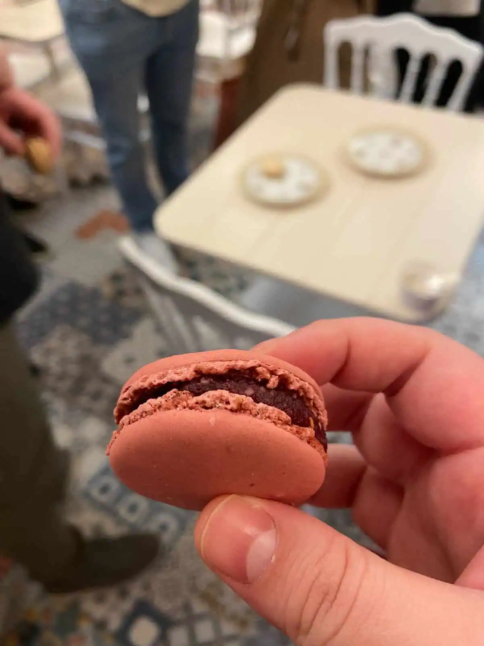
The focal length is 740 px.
Q1. How long is the pink macaron at pixel column 219, row 429 at its longest point? (Unit: metres)
A1. 0.044 meters.

Q2. What's the span of the dark red macaron filling at pixel column 247, row 389 along its longest direction? (Unit: metres)
A2. 0.039 meters.

Q3. I'd like the distance from the camera to the pink macaron at pixel column 219, row 429. (Unit: metres)
A3. 0.144 meters.

